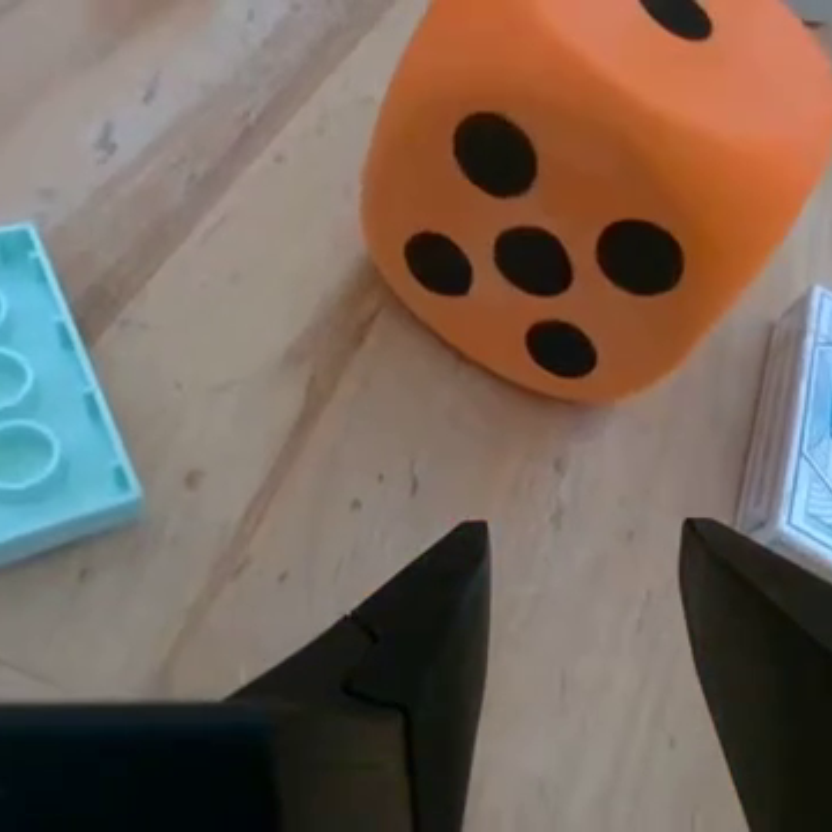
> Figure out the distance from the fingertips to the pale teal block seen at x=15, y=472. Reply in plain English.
I'd put it at 9.7 cm.
